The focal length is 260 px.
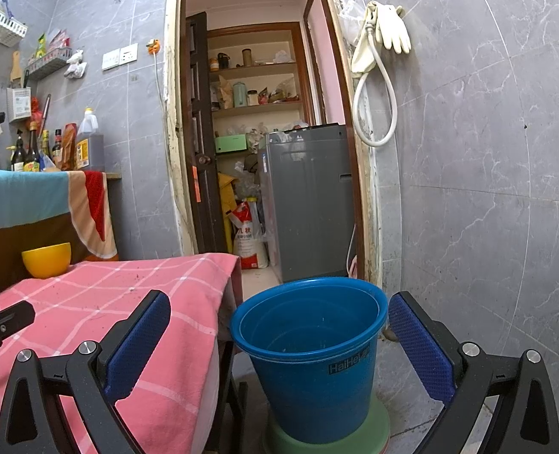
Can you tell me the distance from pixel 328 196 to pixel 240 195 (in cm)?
80.6

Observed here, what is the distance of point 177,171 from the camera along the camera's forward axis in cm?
88.1

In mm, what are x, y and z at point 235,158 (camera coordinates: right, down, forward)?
(-334, -527, 1946)

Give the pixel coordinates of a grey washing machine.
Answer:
(309,200)

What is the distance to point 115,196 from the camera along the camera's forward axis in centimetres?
85.9

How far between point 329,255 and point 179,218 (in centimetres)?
80.4

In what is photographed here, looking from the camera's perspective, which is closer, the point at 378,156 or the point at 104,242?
the point at 104,242

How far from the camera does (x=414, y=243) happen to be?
87.2 cm

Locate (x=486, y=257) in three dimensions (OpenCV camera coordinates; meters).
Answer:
(0.513, 0.082, 0.499)

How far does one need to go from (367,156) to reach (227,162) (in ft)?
4.12

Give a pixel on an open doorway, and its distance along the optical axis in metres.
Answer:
(270, 144), 1.232 metres

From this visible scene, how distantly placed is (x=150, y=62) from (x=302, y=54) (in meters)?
1.57

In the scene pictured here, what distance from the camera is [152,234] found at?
2.958 ft

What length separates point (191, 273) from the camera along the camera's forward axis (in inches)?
15.67

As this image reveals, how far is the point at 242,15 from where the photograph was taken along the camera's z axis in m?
1.79

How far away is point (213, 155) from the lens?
167.8 centimetres

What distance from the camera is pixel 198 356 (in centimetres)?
24.7

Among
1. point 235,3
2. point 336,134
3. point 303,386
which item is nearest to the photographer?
point 303,386

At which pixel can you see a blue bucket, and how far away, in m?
(313,362), 0.297 m
